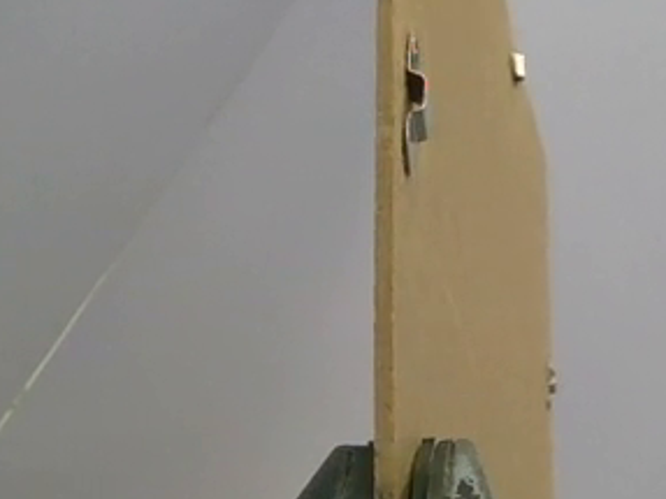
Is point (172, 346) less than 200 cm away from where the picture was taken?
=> Yes
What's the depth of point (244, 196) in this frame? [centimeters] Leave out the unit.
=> 98.3
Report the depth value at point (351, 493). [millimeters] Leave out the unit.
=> 117
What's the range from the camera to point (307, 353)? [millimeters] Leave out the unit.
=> 918
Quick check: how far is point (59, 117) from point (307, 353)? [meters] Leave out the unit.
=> 0.293
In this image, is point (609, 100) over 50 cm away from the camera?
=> Yes
